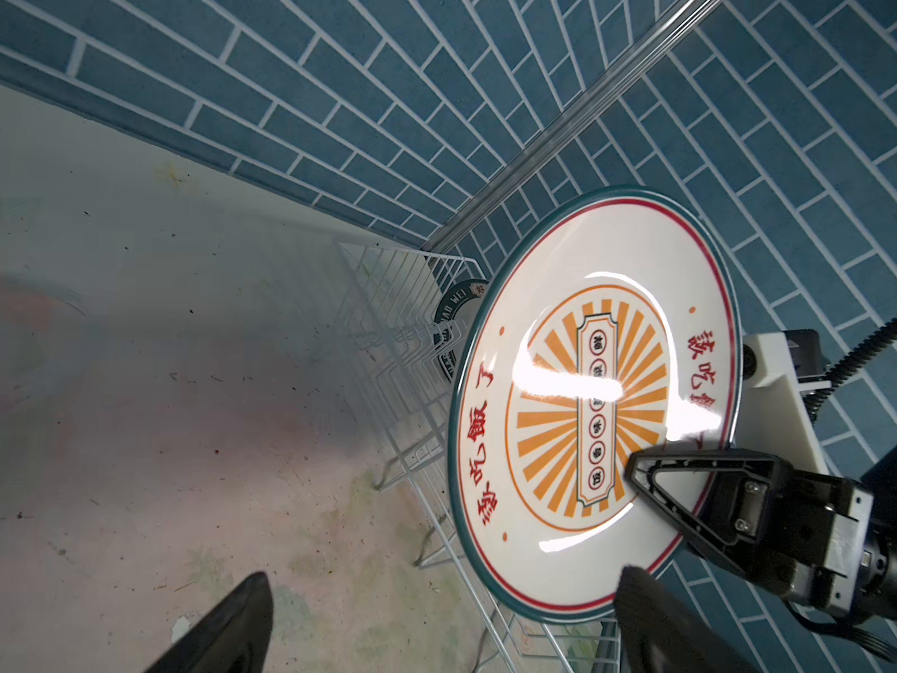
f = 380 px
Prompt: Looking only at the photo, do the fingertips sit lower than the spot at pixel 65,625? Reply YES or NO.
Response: NO.

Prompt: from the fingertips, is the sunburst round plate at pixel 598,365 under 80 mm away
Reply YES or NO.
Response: NO.

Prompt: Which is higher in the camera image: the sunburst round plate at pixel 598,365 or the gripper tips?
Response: The sunburst round plate at pixel 598,365.

